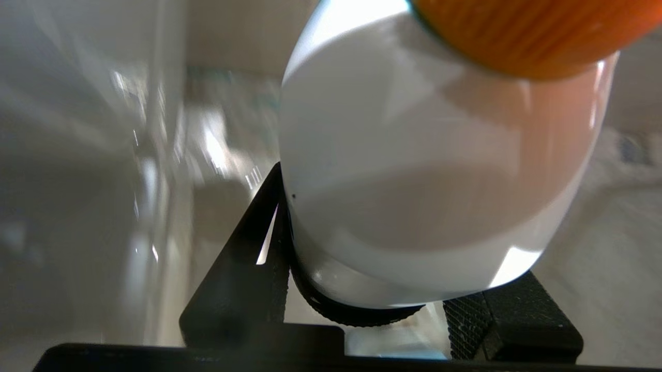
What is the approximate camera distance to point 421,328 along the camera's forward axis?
0.461 metres

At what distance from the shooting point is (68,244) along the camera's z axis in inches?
16.81

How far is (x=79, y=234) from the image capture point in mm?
439

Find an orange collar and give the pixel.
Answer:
(517,31)

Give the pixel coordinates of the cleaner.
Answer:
(414, 180)

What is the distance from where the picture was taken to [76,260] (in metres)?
0.431

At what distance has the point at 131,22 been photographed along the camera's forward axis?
1.515ft

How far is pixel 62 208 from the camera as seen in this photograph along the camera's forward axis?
1.411 feet
